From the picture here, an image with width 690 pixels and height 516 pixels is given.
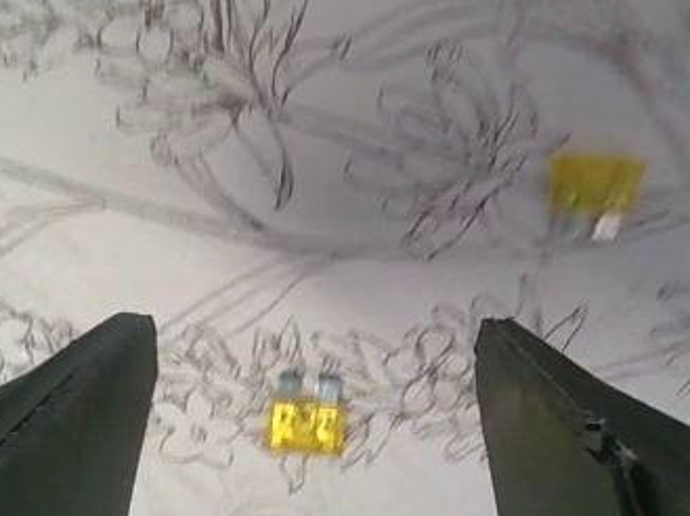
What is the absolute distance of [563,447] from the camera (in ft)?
0.33

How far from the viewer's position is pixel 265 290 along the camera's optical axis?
18.7 cm

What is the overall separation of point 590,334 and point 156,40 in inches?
4.61

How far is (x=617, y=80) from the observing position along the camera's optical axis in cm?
17.5

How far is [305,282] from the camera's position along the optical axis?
186mm

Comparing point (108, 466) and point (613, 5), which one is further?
point (613, 5)

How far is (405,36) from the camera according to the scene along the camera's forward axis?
0.560 ft

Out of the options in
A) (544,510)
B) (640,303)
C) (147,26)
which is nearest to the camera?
(544,510)

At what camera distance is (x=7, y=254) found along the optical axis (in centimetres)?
18.2

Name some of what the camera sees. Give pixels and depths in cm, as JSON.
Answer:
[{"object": "loose yellow fuse", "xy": [305, 422], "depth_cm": 19.7}]

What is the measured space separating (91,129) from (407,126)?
68 mm

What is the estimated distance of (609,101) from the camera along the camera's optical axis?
176mm

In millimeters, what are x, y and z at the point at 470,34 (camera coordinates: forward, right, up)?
(171, 26, 47)

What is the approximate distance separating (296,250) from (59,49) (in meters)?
0.07

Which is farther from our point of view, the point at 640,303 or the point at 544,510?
the point at 640,303

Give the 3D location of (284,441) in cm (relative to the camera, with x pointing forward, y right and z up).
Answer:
(19.8, -1.5, -4.4)

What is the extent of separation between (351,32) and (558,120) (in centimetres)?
4.8

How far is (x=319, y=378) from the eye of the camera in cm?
19.4
